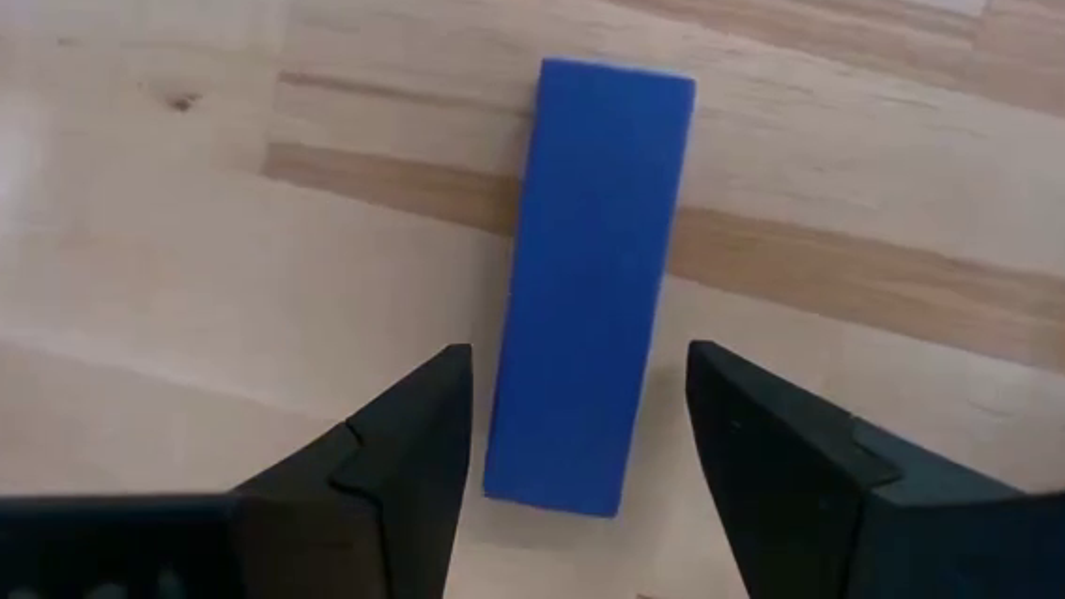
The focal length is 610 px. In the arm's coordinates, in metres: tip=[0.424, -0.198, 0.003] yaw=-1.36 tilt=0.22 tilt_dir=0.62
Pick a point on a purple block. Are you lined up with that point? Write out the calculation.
Purple block: pixel (588, 286)
Going straight down, the gripper lands at: (590, 366)
Offset right in the image: about 0.000 m
Offset up in the image: about 0.015 m
Image right, in the arm's axes = (cos(yaw), sin(yaw)) = (cos(-1.36), sin(-1.36)) = (0.209, -0.978)
Image up, in the arm's axes = (-sin(yaw), cos(yaw)) = (0.978, 0.209)
Move = offset right * image right + offset up * image up = 0.000 * (0.209, -0.978) + 0.015 * (0.978, 0.209) = (0.015, 0.003) m
New position = tip + move = (0.424, -0.198) + (0.015, 0.003) = (0.439, -0.195) m
Length of the move = sqrt(0.015^2 + 0.003^2) = 0.015 m
Lined up (within 0.02 m)? 0.015 < 0.02, so yes
